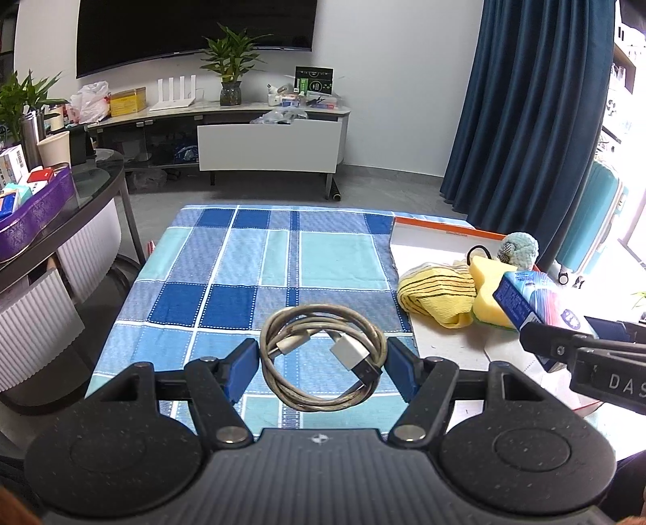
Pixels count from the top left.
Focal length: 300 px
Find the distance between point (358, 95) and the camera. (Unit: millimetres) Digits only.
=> 1247
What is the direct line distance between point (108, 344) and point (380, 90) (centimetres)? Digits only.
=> 146.0
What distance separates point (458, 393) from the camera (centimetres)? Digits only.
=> 8.8
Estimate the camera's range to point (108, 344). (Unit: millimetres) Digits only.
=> 228
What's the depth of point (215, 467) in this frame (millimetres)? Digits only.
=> 48
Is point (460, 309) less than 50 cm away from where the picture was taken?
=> Yes.
